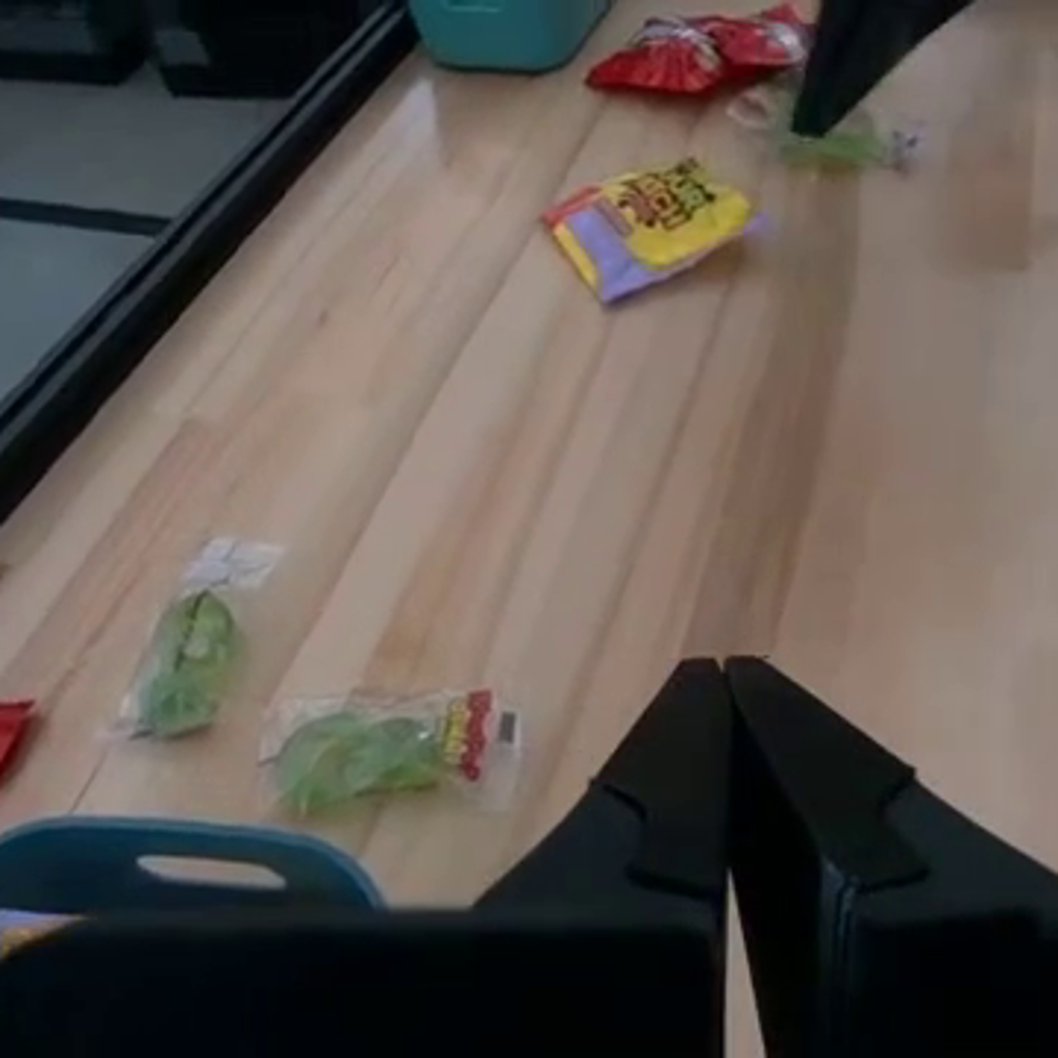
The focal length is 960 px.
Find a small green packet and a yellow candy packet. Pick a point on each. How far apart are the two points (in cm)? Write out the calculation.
Small green packet: pixel (192, 656), depth ≈ 28.5 cm
Yellow candy packet: pixel (636, 224), depth ≈ 40.3 cm
Gap across the image ≈ 21.6 cm
Depth gap = 40.3 - 28.5 = 11.8 cm
Total distance = √(gap across the image² + depth gap²) = √(21.6² + 11.8²) = 24.6 cm
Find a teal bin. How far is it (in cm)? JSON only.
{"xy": [63, 868], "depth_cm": 19.9}
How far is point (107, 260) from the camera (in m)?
1.893
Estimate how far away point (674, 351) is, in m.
0.364
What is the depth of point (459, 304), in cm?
39.3
